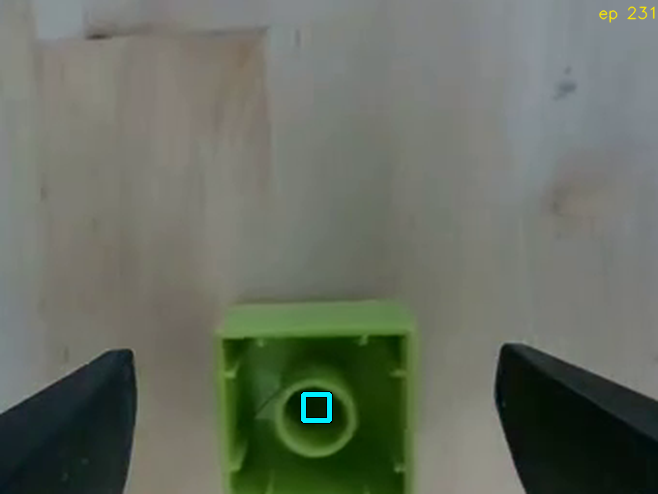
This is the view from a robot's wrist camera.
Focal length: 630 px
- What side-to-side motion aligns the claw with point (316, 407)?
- Compared with the fingertips, point (316, 407) sits off to the side by 0.3cm left.
